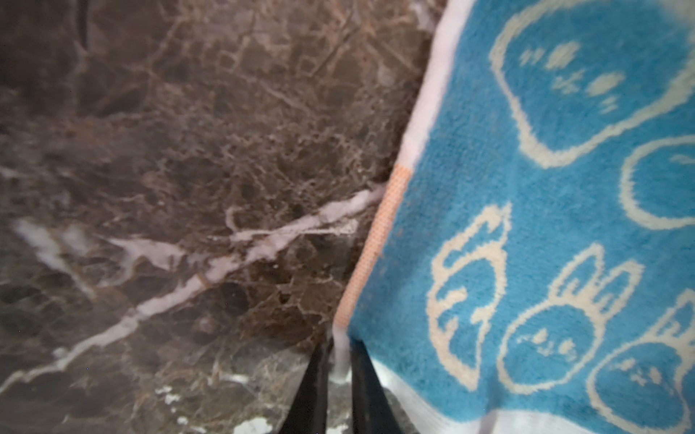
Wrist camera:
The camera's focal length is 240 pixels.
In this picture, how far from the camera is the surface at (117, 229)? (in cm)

Roughly 7.3 cm

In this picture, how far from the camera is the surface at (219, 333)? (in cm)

Roughly 8.9 cm

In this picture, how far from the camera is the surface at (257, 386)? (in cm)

Roughly 9.9 cm

